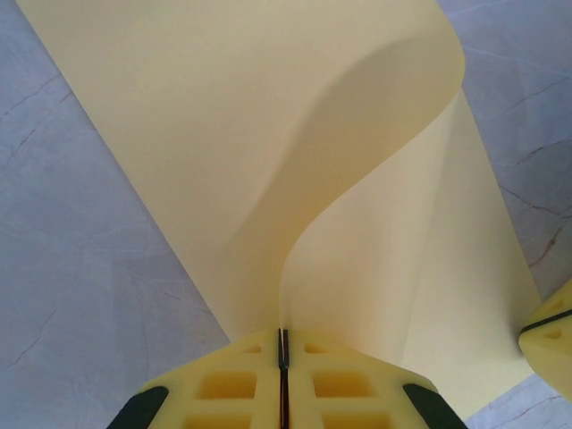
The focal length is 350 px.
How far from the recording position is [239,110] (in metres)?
0.092

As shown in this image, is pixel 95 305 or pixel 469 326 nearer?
pixel 95 305

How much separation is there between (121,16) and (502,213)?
12.3cm

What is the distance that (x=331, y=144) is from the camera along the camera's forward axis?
98 mm

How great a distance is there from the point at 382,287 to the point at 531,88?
0.257 ft

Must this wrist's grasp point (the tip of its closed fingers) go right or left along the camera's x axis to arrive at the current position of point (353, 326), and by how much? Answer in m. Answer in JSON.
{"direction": "right", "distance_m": 0.021}

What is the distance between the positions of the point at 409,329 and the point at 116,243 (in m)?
0.090

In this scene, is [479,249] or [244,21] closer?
[244,21]

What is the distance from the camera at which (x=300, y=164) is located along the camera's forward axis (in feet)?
0.318

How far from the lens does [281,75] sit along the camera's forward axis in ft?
0.307

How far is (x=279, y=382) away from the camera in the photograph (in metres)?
0.063

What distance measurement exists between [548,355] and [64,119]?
0.147 meters

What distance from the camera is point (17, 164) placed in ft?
0.274

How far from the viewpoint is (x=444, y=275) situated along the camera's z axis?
0.362ft

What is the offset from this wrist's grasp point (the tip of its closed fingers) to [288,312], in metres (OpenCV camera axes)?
(0.001, -0.007, 0.009)

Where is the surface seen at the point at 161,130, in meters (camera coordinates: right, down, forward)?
(-0.030, -0.022, 0.089)

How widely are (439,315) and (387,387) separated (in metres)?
0.060

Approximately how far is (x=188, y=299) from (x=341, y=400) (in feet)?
0.172

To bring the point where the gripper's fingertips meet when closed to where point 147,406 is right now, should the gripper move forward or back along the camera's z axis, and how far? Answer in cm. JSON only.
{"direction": "back", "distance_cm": 3.7}

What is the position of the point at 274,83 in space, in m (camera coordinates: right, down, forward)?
(-0.002, -0.035, 0.093)

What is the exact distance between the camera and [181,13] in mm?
87

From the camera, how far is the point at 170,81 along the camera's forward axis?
0.088 m

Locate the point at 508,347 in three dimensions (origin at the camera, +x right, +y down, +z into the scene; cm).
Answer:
(7.8, 4.5, 11.9)

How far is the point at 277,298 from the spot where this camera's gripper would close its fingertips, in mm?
14
